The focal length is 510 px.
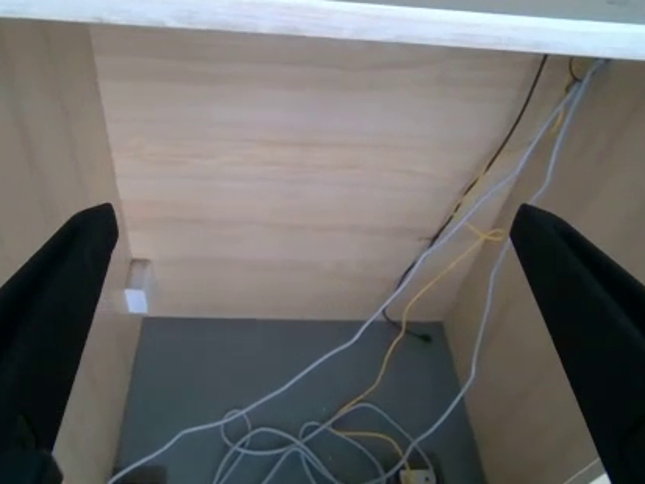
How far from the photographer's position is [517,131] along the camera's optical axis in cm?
89.4

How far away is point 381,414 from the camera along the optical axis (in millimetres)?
1114

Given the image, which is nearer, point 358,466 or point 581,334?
point 581,334

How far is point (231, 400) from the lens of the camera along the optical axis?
1.084 metres

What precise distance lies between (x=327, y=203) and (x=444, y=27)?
72.4 cm

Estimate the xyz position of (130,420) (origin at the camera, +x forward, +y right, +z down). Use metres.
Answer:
(1.030, -0.390, 0.366)

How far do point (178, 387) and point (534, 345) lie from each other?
2.300 feet

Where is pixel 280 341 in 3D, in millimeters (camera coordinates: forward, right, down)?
(1178, -95, 228)

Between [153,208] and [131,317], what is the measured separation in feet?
0.878

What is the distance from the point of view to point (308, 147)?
0.869 metres

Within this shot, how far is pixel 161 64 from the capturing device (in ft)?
2.378

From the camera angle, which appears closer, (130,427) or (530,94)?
(530,94)

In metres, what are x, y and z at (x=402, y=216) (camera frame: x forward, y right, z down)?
(1.015, 0.153, -0.047)

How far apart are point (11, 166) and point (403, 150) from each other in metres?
0.614

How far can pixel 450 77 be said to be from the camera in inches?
31.94

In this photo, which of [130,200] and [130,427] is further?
[130,427]

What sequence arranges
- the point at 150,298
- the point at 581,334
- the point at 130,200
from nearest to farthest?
the point at 581,334 → the point at 130,200 → the point at 150,298

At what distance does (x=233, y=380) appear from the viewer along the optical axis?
1110 millimetres

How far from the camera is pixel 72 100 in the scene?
631 millimetres

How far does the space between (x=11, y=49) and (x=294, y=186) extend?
1.732 feet

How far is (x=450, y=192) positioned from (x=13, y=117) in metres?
0.738

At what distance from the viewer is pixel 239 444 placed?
1.034 metres

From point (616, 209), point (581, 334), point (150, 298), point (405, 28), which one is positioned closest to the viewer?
point (581, 334)
